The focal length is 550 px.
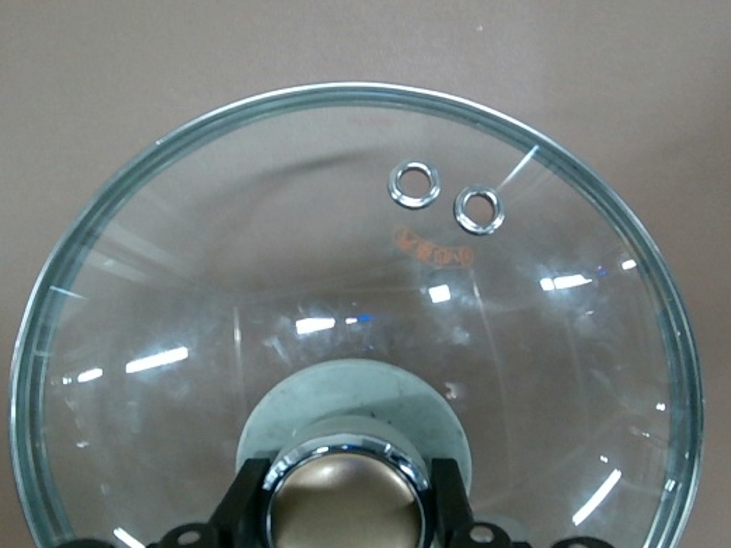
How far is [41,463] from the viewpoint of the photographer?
0.623 feet

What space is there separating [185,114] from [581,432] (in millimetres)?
239

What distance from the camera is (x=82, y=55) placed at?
268 mm

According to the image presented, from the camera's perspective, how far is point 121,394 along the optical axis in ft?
0.722

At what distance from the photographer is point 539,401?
242 mm

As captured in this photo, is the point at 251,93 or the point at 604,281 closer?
the point at 604,281

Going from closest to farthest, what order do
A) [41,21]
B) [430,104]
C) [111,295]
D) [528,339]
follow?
1. [430,104]
2. [111,295]
3. [528,339]
4. [41,21]

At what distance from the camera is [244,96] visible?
271 mm

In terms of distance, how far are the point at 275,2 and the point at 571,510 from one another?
268 mm

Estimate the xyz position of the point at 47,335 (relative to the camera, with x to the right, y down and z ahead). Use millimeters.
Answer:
(-107, 21, 186)

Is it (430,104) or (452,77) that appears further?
(452,77)

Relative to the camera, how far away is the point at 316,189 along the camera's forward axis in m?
0.246

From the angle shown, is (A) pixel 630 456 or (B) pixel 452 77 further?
(B) pixel 452 77

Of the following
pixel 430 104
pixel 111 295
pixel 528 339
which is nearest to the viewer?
pixel 430 104

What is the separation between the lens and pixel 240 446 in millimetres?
155

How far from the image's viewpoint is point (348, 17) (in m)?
0.266

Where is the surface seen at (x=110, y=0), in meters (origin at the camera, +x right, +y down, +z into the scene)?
(-0.122, -0.131, 0.264)

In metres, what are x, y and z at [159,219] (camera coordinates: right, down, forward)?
(-0.084, -0.022, 0.223)

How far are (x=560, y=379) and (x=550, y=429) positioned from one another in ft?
0.078

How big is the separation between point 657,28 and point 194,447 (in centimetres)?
29.8

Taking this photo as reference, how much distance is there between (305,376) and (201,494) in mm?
112

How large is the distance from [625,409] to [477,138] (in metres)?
0.129

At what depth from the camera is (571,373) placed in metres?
0.234
